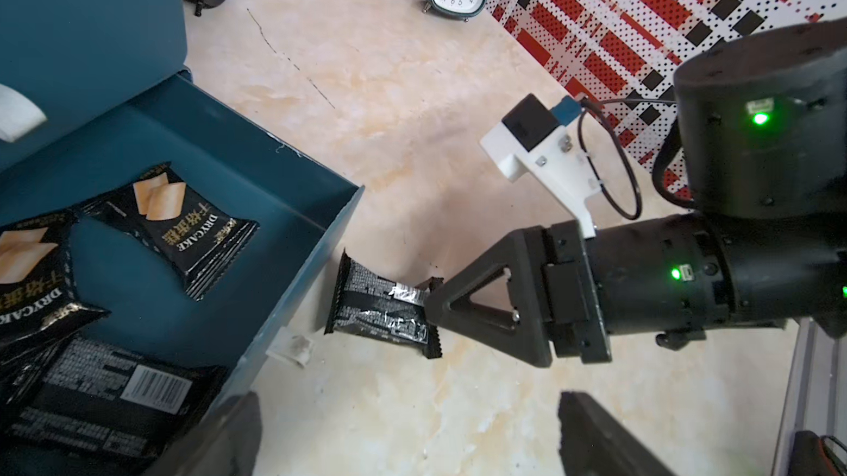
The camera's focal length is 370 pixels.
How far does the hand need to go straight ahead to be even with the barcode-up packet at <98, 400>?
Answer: around 5.2 centimetres
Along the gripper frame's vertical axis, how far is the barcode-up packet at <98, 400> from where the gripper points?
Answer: 6.5 centimetres down
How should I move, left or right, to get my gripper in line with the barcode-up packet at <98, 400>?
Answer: left
